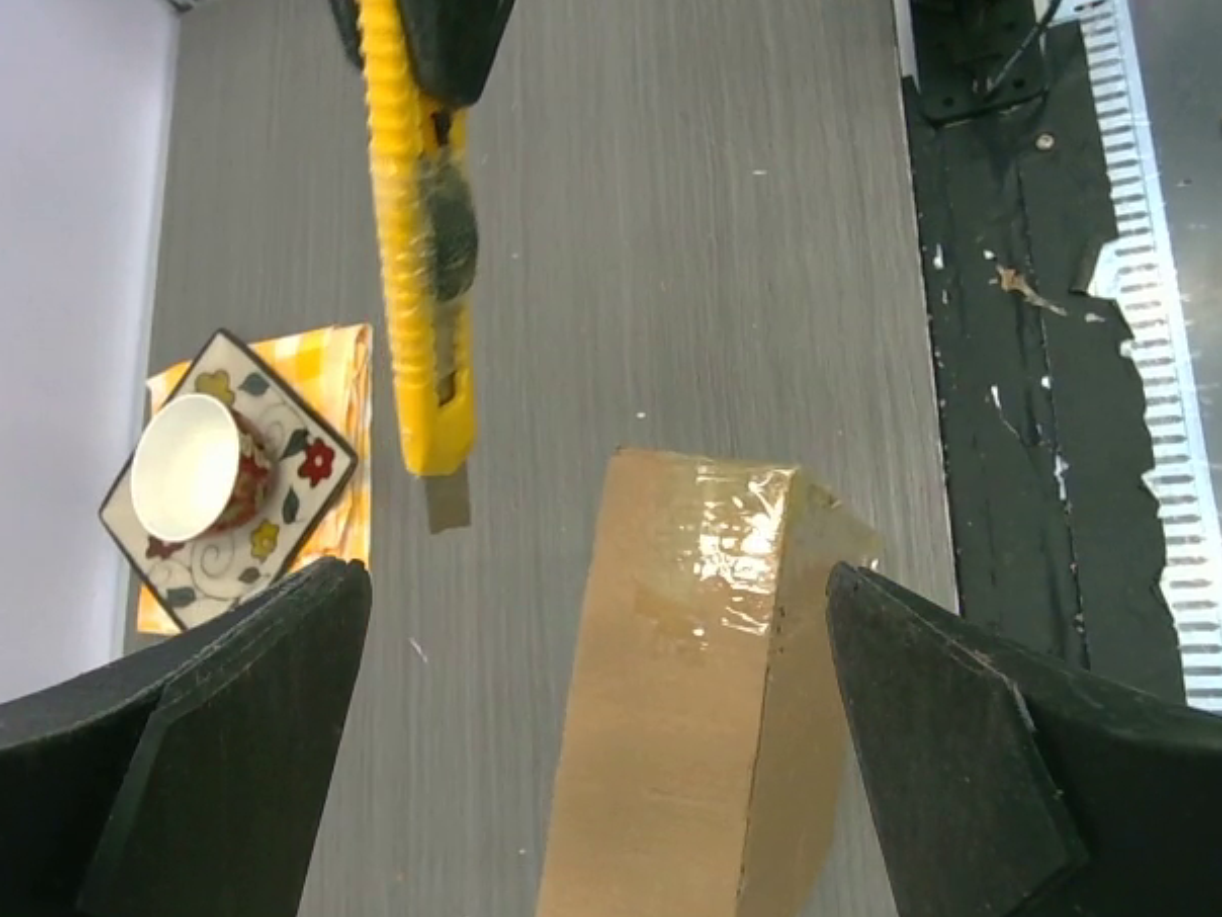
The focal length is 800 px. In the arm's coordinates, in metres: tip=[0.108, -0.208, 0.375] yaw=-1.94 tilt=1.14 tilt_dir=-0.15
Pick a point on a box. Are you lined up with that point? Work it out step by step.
Box: pixel (703, 743)
Where the gripper would land, going straight down: (736, 606)
Gap right in the picture ≈ -0.012 m
Gap up in the picture ≈ -0.040 m
Picture right, in the arm's axes = (cos(yaw), sin(yaw)) = (cos(-1.94), sin(-1.94)) = (-0.361, -0.933)
Picture up, in the arm's axes = (-sin(yaw), cos(yaw)) = (0.933, -0.361)
Move = gap right × picture right + gap up × picture up = -0.012 × (-0.361, -0.933) + (-0.040) × (0.933, -0.361) = (-0.033, 0.026) m
Target = tip + move = (0.108, -0.208) + (-0.033, 0.026) = (0.075, -0.182) m
Length of the move = √((-0.033)² + 0.026²) = 0.042 m
Lined up (within 0.02 m)? 0.042 ≥ 0.02, so no
